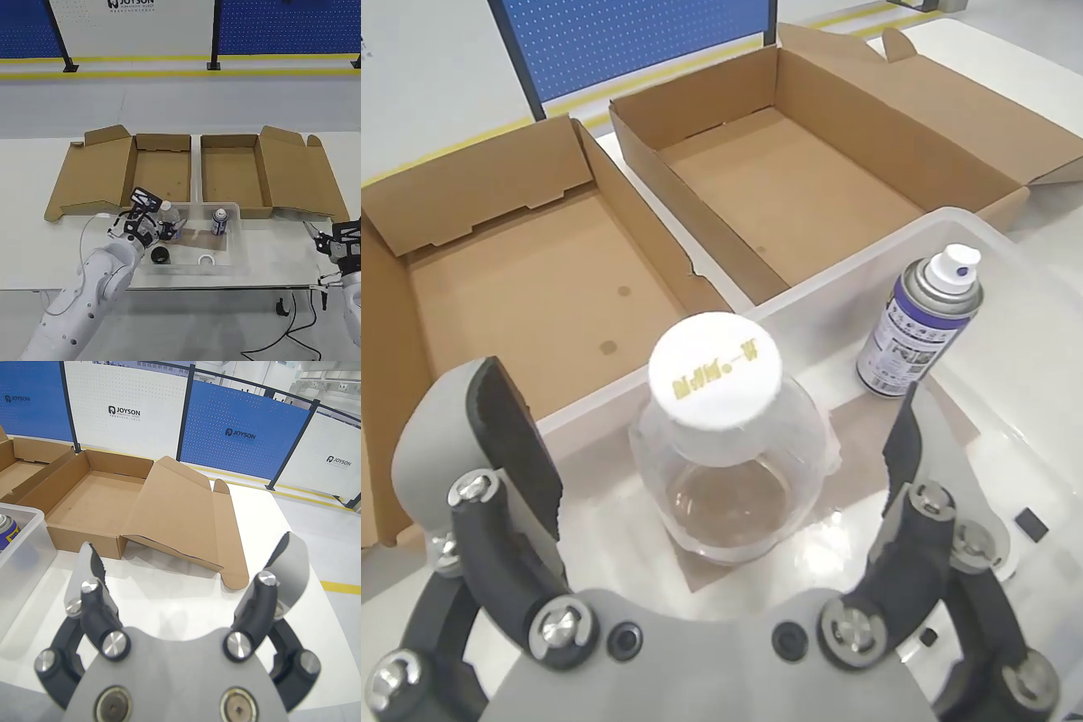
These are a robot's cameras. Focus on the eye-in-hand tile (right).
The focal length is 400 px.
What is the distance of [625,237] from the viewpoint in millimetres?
369

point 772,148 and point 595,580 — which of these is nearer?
point 595,580

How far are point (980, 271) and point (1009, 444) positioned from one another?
0.388 feet

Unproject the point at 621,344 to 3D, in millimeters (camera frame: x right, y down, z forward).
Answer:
(-79, -13, 308)

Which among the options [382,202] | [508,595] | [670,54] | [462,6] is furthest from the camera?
[670,54]

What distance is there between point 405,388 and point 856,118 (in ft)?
1.51

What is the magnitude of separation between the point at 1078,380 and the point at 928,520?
205 mm

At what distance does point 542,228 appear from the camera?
38.0 cm

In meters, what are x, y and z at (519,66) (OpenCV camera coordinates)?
(-0.979, -1.430, 1.800)

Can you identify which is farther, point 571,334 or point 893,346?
point 571,334

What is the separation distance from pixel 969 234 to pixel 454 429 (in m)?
0.27

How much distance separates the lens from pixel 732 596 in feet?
0.72

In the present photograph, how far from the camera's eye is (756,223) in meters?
0.38

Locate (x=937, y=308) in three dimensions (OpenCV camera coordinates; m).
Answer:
(0.109, -0.027, 0.201)

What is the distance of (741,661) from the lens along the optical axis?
0.185 feet

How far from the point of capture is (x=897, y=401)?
0.917ft

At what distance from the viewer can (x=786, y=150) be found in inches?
17.14

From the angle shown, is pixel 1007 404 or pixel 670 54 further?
pixel 670 54

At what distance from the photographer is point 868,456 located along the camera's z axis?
0.852 ft

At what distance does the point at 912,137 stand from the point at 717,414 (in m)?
0.39

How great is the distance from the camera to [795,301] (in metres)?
0.21

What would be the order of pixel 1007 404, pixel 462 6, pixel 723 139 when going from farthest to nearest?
pixel 462 6 > pixel 723 139 > pixel 1007 404

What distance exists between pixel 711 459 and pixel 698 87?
0.46m
